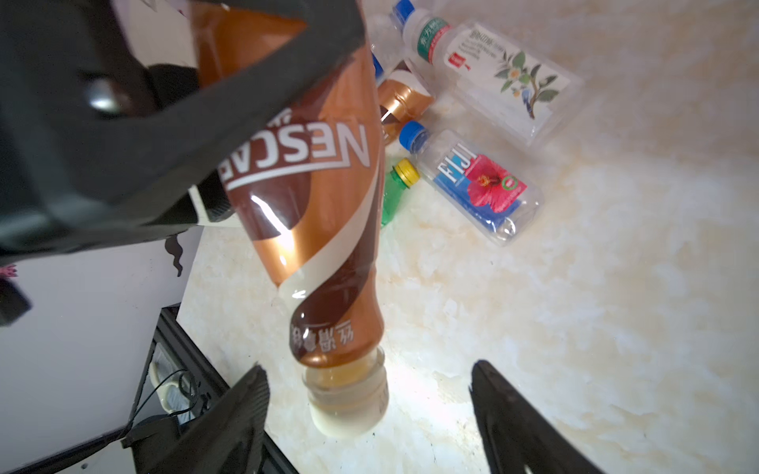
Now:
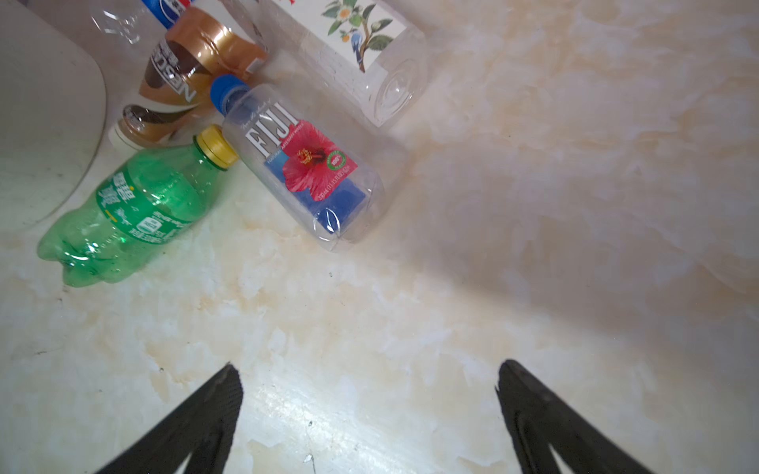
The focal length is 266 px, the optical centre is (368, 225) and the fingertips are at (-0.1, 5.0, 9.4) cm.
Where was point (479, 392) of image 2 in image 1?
[631, 359]
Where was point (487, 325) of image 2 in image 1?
[639, 308]
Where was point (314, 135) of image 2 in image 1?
[490, 165]
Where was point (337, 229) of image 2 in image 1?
[513, 232]
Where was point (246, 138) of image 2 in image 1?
[438, 169]
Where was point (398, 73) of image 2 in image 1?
[560, 114]
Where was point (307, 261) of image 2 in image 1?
[471, 252]
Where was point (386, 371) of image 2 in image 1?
[542, 335]
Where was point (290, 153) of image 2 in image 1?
[472, 179]
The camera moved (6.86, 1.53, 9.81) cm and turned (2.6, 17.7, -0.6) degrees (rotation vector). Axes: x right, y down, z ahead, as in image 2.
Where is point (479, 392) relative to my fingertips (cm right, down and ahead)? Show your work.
Match in image 1: (631, 359)
Lens distortion: small
Corrected for the turn = (631, 359) rotated by (-2.6, -17.7, 0.6) degrees = (506, 347)
Disparity in y = 347 - 392 = -45 px
Pixels from centre = 347 - 225 = 122 px
Depth = (focal length * move down - pixels from centre * move ahead) / disparity = (266 * 1.53 - 122 * 9.81) / (-45) = (406.98 - 1196.82) / (-45) = -789.84 / (-45) = 17.6 cm
Right of the camera: about 7.4 cm
Down from the camera: about 10.4 cm
From the fingertips = (right, down, depth) - fingertips = (7.4, 10.4, 17.6) - (-0.1, 5.0, 9.4) = (7.5, 5.4, 8.2) cm
Would the fingertips close on that exact spot? no
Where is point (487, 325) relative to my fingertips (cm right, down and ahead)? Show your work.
Match in image 1: (639, 308)
Lens distortion: small
Corrected for the turn = (639, 308) rotated by (-2.6, -17.7, 0.6) degrees = (510, 304)
Disparity in x = 510 - 487 = 23 px
Pixels from centre = 510 - 368 = 142 px
Depth = (focal length * move right - pixels from centre * move ahead) / disparity = (266 * 6.86 - 142 * 9.81) / 23 = (1824.76 - 1393.02) / 23 = 431.74 / 23 = 18.8 cm
Right of the camera: about 8.4 cm
Down from the camera: about 6.6 cm
From the fingertips = (right, down, depth) - fingertips = (8.4, 6.6, 18.8) - (-0.1, 5.0, 9.4) = (8.5, 1.6, 9.4) cm
Would the fingertips close on that exact spot? no
